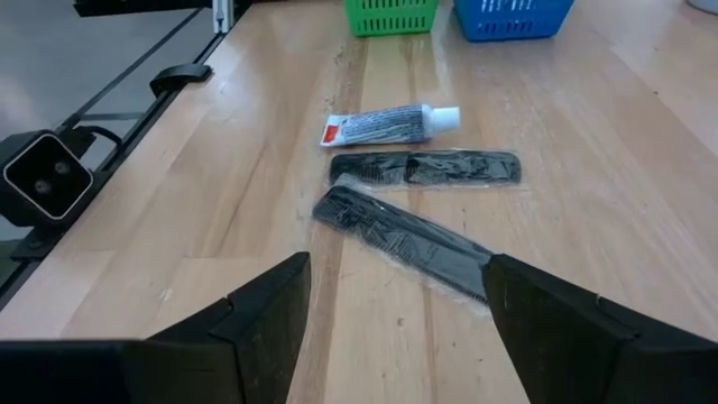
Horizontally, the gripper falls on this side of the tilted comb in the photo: left
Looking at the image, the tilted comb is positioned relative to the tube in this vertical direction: down.
